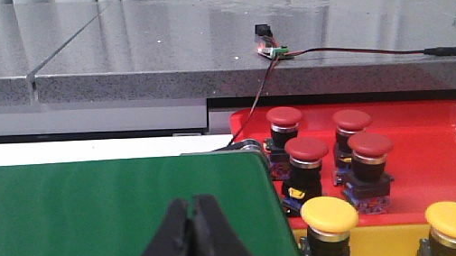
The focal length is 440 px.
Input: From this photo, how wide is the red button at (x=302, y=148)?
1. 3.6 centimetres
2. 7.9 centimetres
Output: 1
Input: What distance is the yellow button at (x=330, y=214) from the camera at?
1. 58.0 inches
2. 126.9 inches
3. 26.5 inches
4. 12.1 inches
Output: 4
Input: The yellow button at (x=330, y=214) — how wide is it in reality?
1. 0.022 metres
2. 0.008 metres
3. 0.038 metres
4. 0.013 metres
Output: 3
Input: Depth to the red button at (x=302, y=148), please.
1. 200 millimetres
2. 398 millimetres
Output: 2
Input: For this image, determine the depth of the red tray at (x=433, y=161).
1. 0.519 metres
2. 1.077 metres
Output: 1
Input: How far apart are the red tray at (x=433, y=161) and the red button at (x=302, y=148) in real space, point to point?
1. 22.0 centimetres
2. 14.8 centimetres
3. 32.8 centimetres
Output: 1
